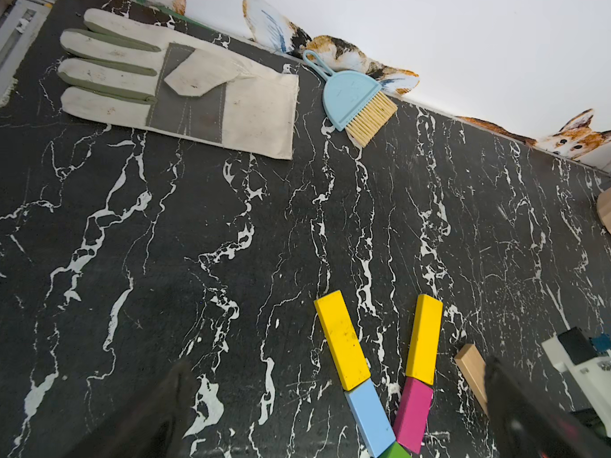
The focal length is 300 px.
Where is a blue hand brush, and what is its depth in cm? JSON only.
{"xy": [357, 106], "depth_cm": 44.6}
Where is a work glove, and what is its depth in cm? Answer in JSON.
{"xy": [155, 80], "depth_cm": 34.0}
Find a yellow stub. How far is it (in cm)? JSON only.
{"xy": [334, 316], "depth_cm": 31.9}
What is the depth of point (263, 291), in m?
0.315
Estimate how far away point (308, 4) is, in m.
0.405
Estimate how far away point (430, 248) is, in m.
0.416
